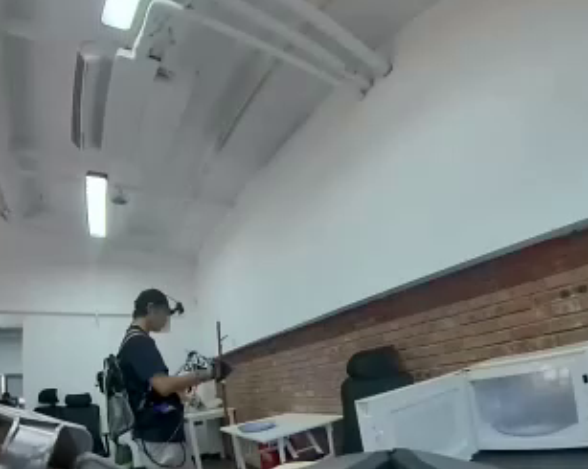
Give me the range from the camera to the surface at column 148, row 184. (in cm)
363.3
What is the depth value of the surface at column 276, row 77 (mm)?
2380
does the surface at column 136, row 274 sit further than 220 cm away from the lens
Yes.
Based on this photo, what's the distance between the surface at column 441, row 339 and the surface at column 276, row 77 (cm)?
228.5
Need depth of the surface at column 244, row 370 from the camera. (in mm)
3312
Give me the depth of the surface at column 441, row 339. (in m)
1.215
